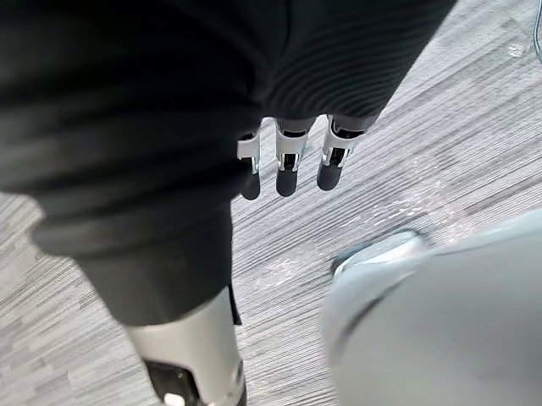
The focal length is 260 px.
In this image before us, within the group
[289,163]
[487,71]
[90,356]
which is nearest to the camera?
[289,163]

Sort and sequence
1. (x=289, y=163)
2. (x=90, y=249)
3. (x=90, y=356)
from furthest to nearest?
(x=90, y=356) > (x=289, y=163) > (x=90, y=249)

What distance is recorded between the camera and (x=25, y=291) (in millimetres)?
905

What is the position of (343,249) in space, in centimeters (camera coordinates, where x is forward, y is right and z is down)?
(53.7, 16.6, 7.5)

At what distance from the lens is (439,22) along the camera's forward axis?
6.9cm

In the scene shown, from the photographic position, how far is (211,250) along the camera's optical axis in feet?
0.20

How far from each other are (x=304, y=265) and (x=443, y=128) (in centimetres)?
37.8

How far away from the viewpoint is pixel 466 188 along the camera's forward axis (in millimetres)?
472

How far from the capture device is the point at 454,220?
477 mm

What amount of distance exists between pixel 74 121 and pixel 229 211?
3.6 cm

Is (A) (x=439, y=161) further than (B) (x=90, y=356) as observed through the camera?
No

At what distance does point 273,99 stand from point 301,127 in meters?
0.07

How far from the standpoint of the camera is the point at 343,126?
13.9cm

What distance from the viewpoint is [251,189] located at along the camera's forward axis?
17.8 centimetres

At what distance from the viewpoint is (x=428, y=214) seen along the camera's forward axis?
49.0 cm

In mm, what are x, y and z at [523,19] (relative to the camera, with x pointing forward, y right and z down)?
(440, 467, -349)

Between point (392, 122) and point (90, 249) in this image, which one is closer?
point (90, 249)

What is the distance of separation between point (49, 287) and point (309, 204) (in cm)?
90.8

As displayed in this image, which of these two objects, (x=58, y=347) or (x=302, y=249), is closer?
(x=302, y=249)

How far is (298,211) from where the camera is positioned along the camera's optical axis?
22.47 inches

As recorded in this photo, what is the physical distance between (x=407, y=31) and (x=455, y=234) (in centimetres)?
52.6

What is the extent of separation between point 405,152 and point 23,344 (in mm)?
1349

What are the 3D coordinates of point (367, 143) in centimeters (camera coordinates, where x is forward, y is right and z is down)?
(52.6, 21.3, -14.4)
